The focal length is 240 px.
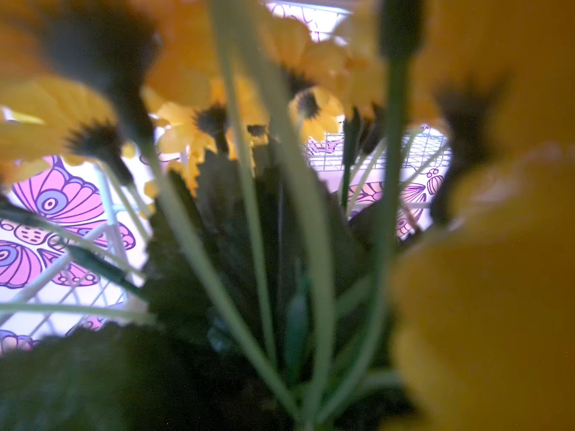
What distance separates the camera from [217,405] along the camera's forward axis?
0.071 metres

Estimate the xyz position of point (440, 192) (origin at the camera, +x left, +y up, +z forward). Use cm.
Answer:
(-4.3, 0.6, 6.6)

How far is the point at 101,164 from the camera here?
0.092 metres

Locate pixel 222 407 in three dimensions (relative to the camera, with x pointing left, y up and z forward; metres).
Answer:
(0.018, -0.052, 0.071)

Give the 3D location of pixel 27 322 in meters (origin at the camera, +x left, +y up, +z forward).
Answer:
(0.374, -0.146, 0.371)

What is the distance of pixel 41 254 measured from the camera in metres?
0.339

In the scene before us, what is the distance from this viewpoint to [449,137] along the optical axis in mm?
66

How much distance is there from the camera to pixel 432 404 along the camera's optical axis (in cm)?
5.2

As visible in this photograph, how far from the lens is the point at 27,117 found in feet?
0.271

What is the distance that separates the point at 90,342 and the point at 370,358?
72 millimetres

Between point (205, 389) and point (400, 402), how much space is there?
5.7cm

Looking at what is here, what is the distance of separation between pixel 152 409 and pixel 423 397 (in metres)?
0.062

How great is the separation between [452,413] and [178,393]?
2.52 inches

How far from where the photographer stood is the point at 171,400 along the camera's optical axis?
6.1 cm

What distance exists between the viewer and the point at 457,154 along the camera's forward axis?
6.6 cm

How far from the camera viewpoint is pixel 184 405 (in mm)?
63
